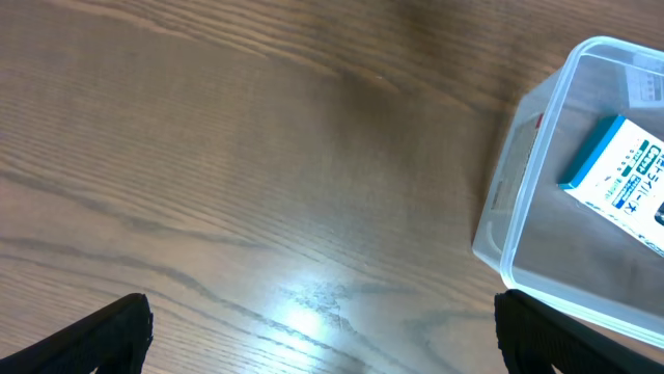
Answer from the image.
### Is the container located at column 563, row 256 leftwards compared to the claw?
No.

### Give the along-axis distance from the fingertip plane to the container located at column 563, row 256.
Around 185 millimetres forward.

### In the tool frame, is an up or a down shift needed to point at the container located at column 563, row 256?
Move the gripper down.

